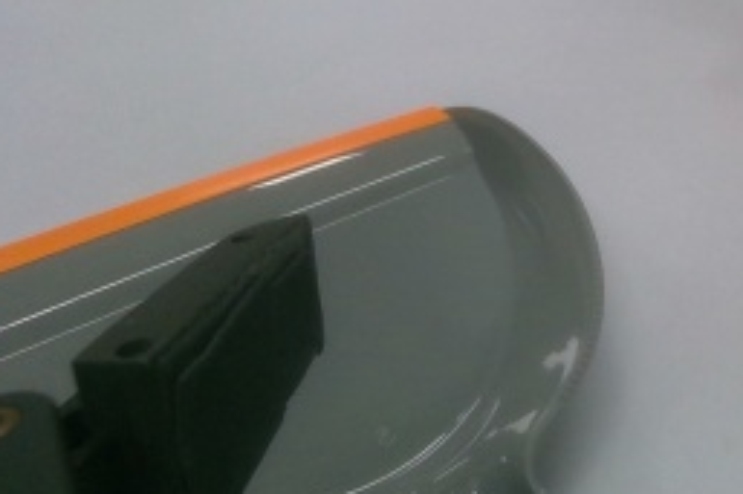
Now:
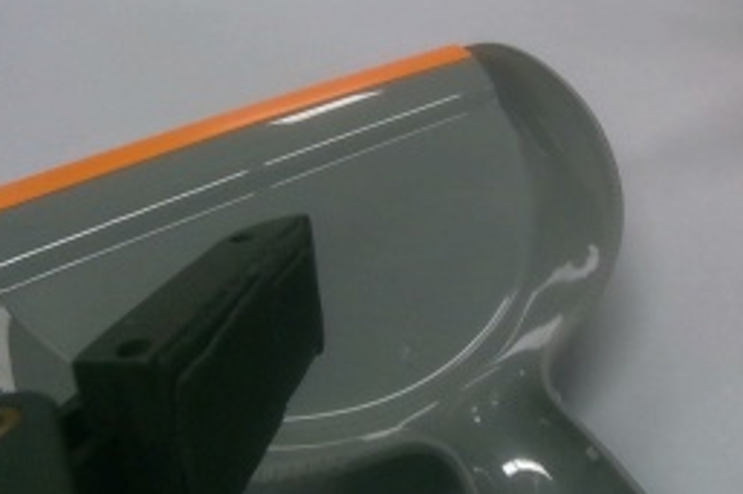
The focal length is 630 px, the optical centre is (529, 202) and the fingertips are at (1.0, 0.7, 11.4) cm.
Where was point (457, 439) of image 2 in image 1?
out of view
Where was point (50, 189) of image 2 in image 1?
[15, 263]
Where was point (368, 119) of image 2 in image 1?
[351, 183]
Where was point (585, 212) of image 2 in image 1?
[565, 286]
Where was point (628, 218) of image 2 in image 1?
[608, 289]
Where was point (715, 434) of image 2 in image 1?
out of view
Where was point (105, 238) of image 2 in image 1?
[69, 317]
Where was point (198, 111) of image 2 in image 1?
[175, 175]
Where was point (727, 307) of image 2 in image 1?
[707, 380]
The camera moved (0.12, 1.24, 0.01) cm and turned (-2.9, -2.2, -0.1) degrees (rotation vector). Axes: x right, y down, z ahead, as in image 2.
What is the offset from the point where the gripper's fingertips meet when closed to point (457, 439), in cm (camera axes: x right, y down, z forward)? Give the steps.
Match in image 1: out of view, so can't triangulate
Depth ≈ 15.4 cm
Right of the camera = (x - centre x) · depth / focal length = (457 - 529) · 15.4 / 630 = -1.8 cm
Down from the camera = (y - centre y) · depth / focal length = (439 - 202) · 15.4 / 630 = 5.8 cm
Offset = (right, down, depth) - fingertips = (-1.8, 5.8, 15.4) - (1.0, 0.7, 11.4) = (-2.8, 5.1, 4.0) cm
Would the fingertips close on that exact spot? no
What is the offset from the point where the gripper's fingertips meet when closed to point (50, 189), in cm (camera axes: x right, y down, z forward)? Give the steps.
Match in image 1: (15, 263)
Lens distortion: small
Without the rotation = (15, 263) rotated by (2.9, 2.2, 0.1) degrees = (56, 229)
Disparity in y = 229 - 189 = 40 px
Pixels from centre = 229 - 202 = 27 px
Depth = (focal length · move down - pixels from centre · move ahead) / disparity = (630 · 1.24 - 27 · 0.01) / 40 = (781.2 - 0.27) / 40 = 780.93 / 40 = 19.5 cm
Right of the camera ≈ -15.0 cm
Down from the camera ≈ -0.4 cm
Offset = (right, down, depth) - fingertips = (-15.0, -0.4, 19.5) - (1.0, 0.7, 11.4) = (-16.0, -1.1, 8.1) cm
Would the fingertips close on that exact spot? no
